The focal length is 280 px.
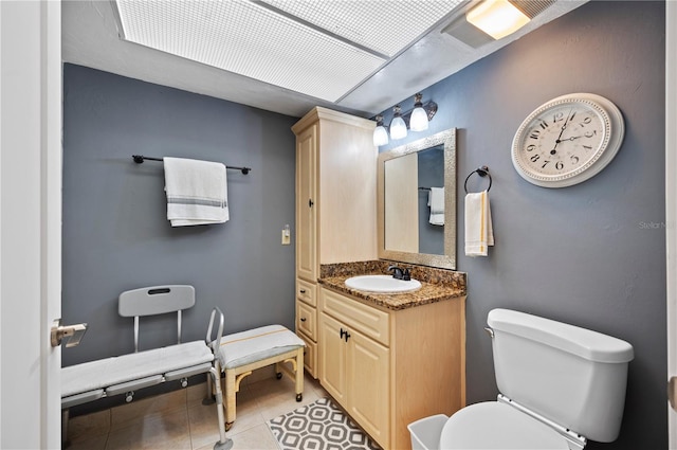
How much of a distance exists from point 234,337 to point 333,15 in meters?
1.99

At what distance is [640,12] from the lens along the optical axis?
105 cm

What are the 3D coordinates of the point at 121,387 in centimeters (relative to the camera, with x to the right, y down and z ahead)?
(-105, 78, 134)

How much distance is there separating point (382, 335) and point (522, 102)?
1.38 metres

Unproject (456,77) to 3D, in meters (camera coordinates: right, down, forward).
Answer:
(0.72, -0.90, 1.70)

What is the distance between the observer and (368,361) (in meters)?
1.53

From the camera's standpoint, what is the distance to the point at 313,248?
2133 mm

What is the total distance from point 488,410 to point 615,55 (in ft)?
5.07

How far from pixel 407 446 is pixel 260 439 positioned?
82cm

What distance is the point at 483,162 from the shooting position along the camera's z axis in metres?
1.56

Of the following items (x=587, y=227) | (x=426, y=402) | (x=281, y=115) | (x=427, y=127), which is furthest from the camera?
(x=281, y=115)

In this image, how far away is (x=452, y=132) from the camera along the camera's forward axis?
169cm

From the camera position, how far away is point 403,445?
4.63 ft

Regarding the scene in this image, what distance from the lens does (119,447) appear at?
59.7 inches

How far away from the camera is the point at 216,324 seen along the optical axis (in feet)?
6.77

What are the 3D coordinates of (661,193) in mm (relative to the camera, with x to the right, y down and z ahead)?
(1175, -115, 1006)

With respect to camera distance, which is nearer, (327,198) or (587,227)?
(587,227)

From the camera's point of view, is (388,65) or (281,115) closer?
(388,65)

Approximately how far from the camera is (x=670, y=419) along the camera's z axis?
0.49 m

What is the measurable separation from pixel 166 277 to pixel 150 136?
0.96 m

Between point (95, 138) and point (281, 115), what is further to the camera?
point (281, 115)

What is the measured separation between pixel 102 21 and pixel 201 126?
2.50ft

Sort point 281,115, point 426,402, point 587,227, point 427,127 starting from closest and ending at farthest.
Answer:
1. point 587,227
2. point 426,402
3. point 427,127
4. point 281,115
